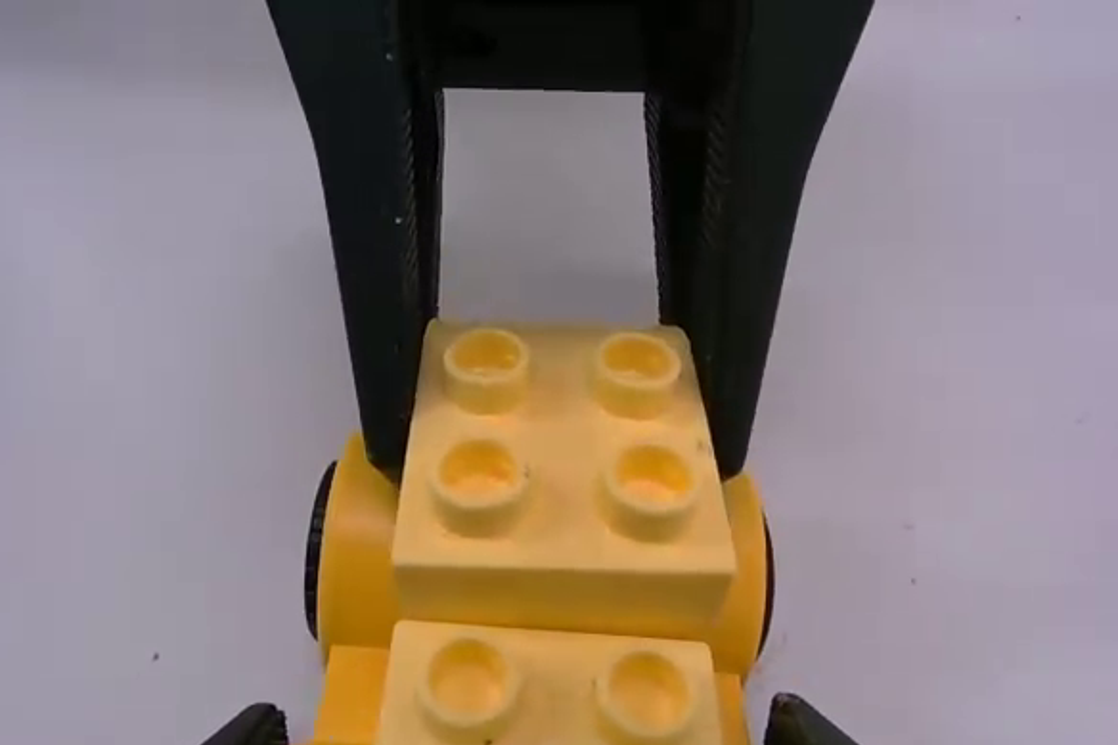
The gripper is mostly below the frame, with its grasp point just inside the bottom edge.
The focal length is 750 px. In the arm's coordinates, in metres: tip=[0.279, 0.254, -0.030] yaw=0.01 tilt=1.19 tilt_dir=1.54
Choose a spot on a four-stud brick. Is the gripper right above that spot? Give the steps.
Four-stud brick: at (563, 550)
Where the gripper would land: (520, 744)
Offset right in the image ~ 0.001 m
Offset up in the image ~ 0.006 m
Image right, in the arm's axes = (cos(yaw), sin(yaw)) = (cos(0.01), sin(0.01)) = (1.000, 0.010)
Image up, in the arm's axes = (-sin(yaw), cos(yaw)) = (-0.010, 1.000)
Move = offset right * image right + offset up * image up = 0.001 * (1.000, 0.010) + 0.006 * (-0.010, 1.000) = (0.001, 0.006) m
Goal = tip + move = (0.279, 0.254) + (0.001, 0.006) = (0.280, 0.260) m
Length of the move = sqrt(0.001**2 + 0.006**2) = 0.006 m
Lined up (within 0.02 m)? 0.006 < 0.02, so yes
